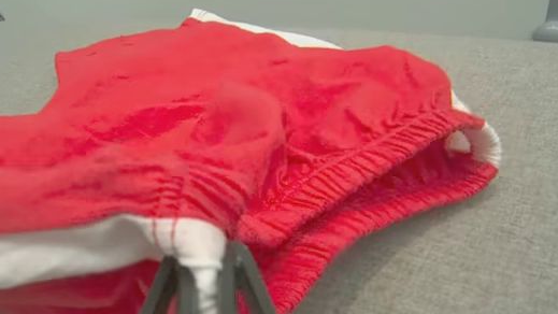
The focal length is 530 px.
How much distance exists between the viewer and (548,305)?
19.5 centimetres

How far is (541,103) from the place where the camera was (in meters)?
0.30

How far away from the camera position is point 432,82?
0.24 m

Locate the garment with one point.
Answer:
[189,112]

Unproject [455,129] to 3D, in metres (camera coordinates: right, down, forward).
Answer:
(0.069, -0.010, 0.228)

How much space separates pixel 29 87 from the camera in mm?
395

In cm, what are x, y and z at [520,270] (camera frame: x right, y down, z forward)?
(8.8, 4.2, 20.8)

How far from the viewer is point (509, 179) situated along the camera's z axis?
0.816 ft

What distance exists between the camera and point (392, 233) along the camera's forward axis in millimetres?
227

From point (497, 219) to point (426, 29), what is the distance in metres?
0.53

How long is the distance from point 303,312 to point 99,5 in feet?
2.81

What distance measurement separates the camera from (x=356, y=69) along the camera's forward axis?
0.25 metres

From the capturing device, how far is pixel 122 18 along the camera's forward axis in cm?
91.9

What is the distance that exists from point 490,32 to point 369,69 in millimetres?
494
